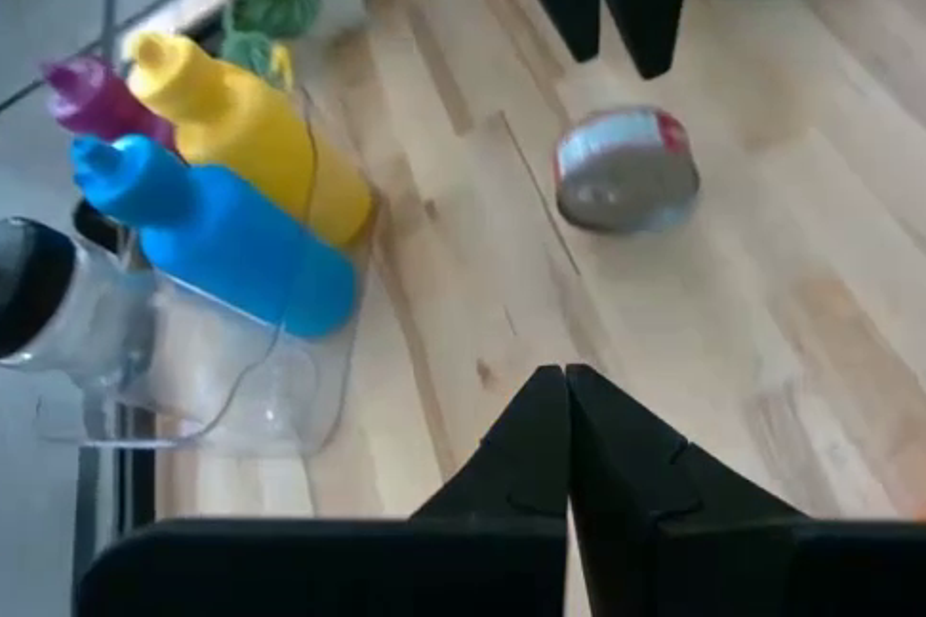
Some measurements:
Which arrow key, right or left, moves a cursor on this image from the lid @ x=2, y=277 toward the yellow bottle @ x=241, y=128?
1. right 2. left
1.
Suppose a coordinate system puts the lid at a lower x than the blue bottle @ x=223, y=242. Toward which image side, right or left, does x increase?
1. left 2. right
2.
